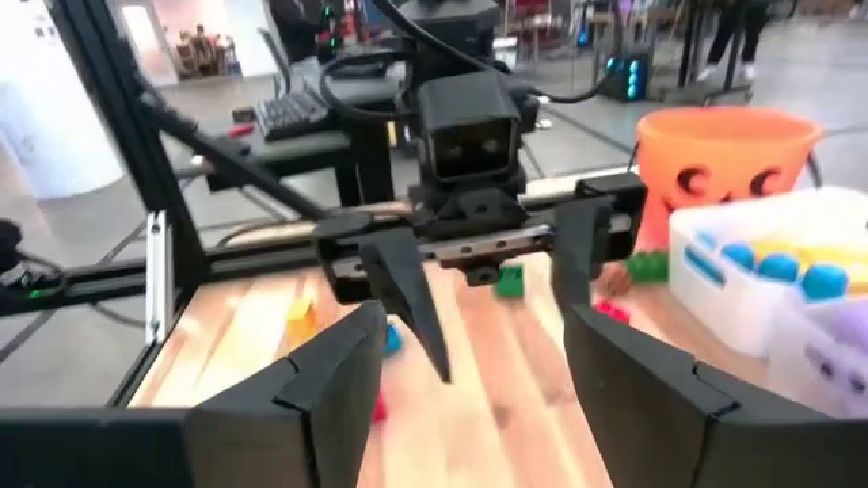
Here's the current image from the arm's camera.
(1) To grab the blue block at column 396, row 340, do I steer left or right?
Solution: left
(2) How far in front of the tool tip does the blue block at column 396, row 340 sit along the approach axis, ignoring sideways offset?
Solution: ~268 mm
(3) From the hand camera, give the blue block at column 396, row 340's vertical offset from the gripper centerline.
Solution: down: 178 mm
